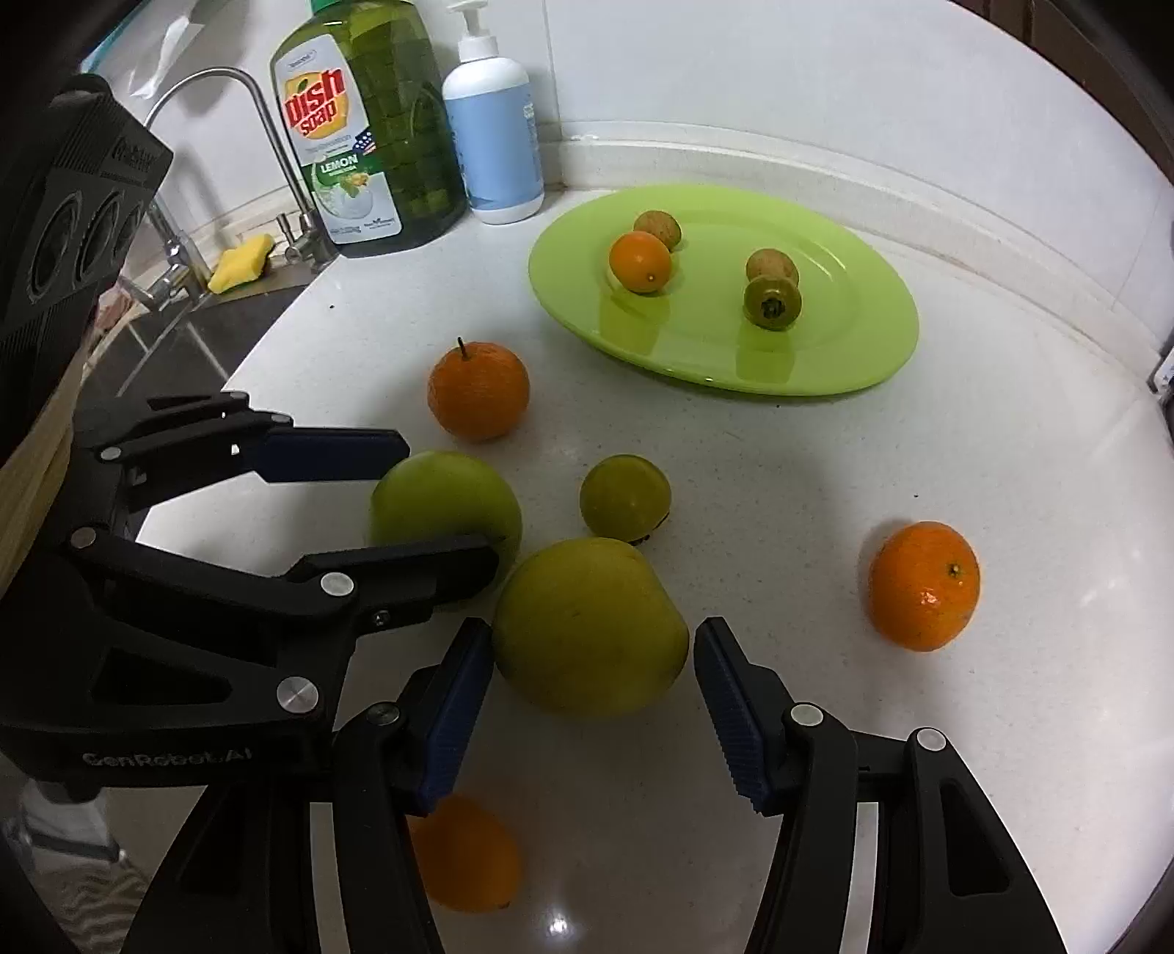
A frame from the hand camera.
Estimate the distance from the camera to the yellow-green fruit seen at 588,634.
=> About 97 millimetres.
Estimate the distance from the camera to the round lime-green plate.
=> About 192 millimetres.
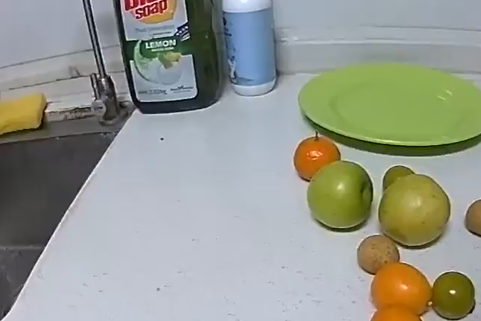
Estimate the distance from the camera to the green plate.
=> About 520 millimetres.
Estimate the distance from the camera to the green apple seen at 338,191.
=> About 322 millimetres.
